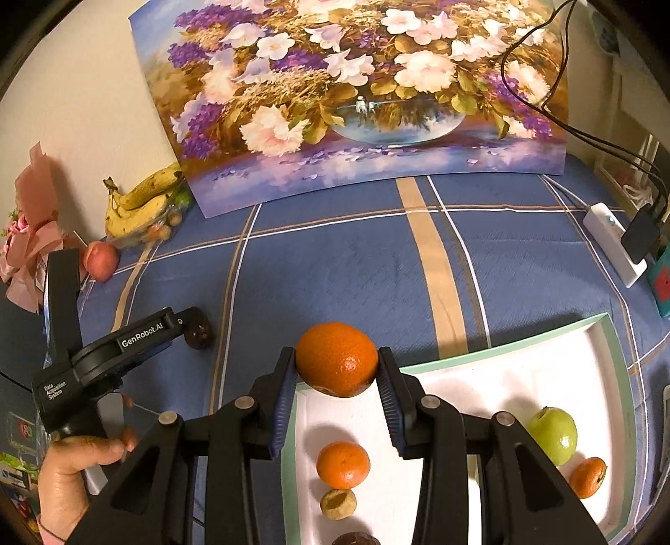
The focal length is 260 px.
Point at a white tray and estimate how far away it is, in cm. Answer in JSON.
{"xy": [481, 377], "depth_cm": 16.2}
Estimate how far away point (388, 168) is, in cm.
29.4
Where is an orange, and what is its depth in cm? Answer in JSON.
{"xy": [337, 358], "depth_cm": 9.8}
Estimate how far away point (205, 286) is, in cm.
27.0
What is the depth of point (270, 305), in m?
0.237
